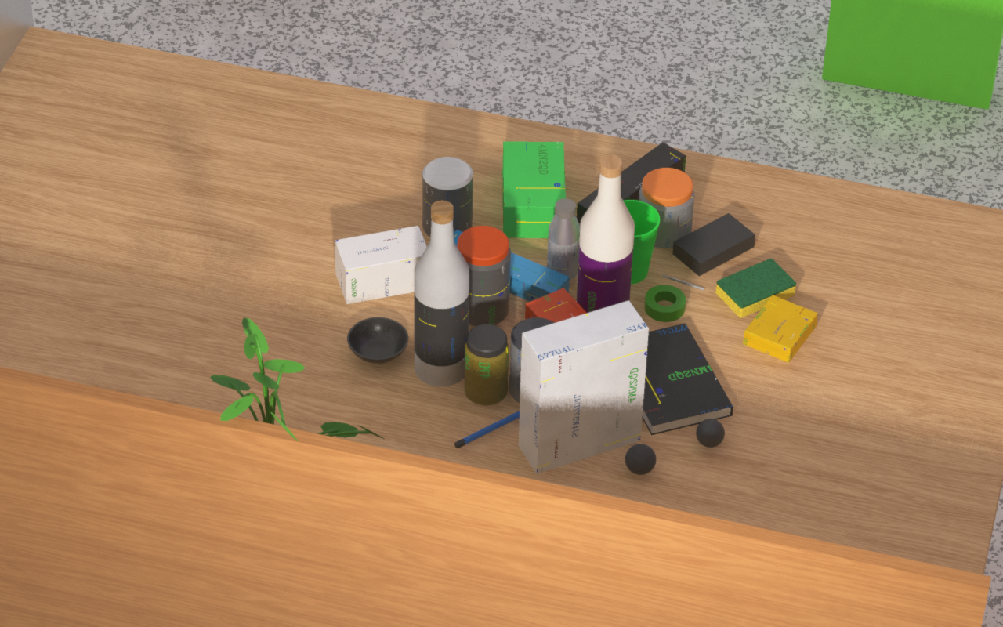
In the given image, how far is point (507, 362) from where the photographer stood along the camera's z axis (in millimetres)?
4001

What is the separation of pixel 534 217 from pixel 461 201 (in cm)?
11.5

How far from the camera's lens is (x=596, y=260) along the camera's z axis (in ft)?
13.250

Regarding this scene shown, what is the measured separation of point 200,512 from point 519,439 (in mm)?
494

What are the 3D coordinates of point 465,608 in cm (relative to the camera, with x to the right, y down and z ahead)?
(-4.6, 37.7, 369.4)

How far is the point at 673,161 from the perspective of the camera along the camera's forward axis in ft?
14.341

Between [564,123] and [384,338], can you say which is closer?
[384,338]

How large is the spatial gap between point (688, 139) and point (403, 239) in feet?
4.778

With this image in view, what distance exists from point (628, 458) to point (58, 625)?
812 mm

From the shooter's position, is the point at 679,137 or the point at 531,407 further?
the point at 679,137

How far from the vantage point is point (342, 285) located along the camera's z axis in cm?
418.6

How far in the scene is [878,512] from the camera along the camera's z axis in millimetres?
3904

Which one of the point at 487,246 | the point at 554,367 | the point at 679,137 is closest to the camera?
the point at 554,367

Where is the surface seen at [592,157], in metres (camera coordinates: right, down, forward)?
(0.140, -0.239, 4.433)

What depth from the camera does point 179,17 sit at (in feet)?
18.978

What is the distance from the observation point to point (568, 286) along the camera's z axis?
4195mm

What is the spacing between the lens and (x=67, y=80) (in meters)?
4.547

